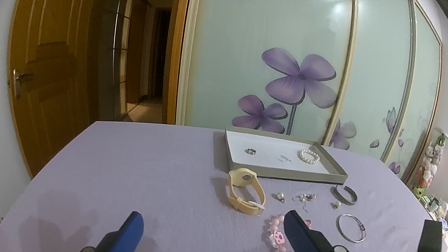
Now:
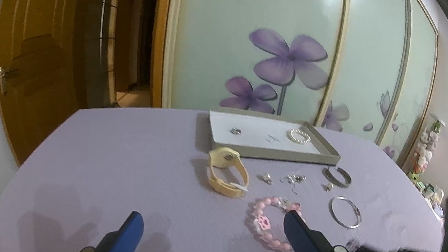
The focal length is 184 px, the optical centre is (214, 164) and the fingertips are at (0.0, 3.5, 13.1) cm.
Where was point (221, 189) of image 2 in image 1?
[240, 207]
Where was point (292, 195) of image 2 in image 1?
[303, 212]
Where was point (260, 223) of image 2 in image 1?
[275, 237]
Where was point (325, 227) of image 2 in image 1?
[331, 238]
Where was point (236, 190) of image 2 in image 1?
[254, 208]
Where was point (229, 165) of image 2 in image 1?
[246, 184]
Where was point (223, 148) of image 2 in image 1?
[242, 169]
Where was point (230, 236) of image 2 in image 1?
[245, 249]
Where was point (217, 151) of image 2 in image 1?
[236, 171]
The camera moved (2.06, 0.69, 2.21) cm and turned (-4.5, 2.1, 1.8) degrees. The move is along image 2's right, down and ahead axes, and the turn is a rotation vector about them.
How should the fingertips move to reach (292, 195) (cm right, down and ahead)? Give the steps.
Match in image 1: (303, 212)
Lens distortion: too large to triangulate
Depth ≈ 27.0 cm
Right of the camera ≈ 12.4 cm
Down from the camera ≈ 4.9 cm
Offset = (right, down, depth) - fingertips = (12.4, 4.9, 27.0) - (0.0, 3.5, 13.1) = (12.4, 1.4, 13.9) cm
Would the fingertips close on that exact spot? no
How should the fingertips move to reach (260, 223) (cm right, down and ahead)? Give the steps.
Match in image 1: (275, 237)
Lens distortion: too large to triangulate
Depth ≈ 20.7 cm
Right of the camera ≈ 5.5 cm
Down from the camera ≈ 7.0 cm
Offset = (right, down, depth) - fingertips = (5.5, 7.0, 20.7) - (0.0, 3.5, 13.1) = (5.5, 3.5, 7.6) cm
Would the fingertips close on that exact spot? no
